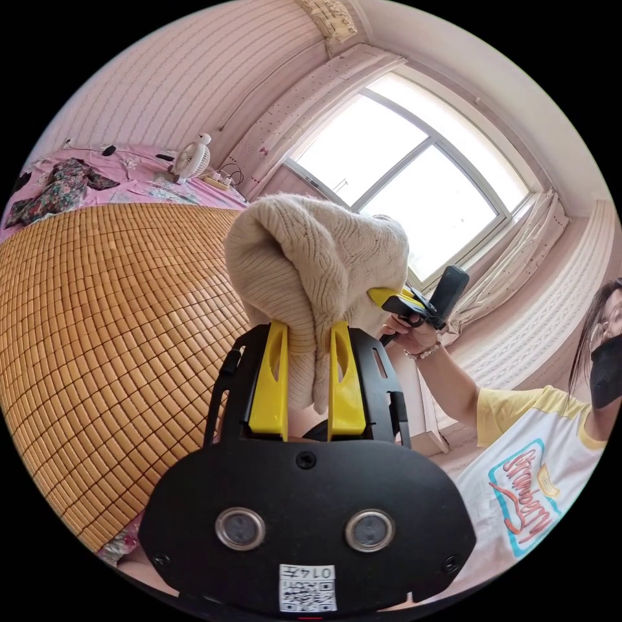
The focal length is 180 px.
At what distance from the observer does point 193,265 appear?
579mm

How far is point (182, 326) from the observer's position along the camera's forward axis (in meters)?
0.42

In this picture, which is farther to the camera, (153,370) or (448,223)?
(448,223)

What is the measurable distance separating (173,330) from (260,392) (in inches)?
18.63

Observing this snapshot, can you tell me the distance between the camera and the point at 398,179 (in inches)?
61.99

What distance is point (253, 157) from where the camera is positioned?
1.61 meters

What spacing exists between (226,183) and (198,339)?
4.792ft

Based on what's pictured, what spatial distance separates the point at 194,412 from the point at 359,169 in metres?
2.44

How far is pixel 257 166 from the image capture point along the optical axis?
5.332 ft

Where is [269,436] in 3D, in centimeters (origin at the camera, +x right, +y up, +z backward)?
(-1.7, -4.6, -6.0)

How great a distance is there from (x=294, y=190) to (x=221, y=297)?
1.79 meters

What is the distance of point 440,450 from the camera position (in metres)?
0.73

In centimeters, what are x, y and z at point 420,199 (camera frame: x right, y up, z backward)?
(118.2, 130.1, -156.8)

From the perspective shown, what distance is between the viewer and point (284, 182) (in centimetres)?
175.4

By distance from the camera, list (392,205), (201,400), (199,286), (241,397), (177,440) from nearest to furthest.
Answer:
(241,397) → (177,440) → (201,400) → (199,286) → (392,205)

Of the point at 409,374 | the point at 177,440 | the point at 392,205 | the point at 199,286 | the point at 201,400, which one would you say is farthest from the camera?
the point at 392,205

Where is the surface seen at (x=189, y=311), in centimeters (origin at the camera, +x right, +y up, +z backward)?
(-36.8, 1.4, -46.8)

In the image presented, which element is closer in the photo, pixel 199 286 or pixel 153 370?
pixel 153 370

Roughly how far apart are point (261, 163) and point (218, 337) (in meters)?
2.14

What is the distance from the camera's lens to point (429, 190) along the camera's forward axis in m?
1.49

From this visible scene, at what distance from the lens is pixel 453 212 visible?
146.1 centimetres

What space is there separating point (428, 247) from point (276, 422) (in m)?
2.24

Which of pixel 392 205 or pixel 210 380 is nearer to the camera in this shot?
pixel 210 380
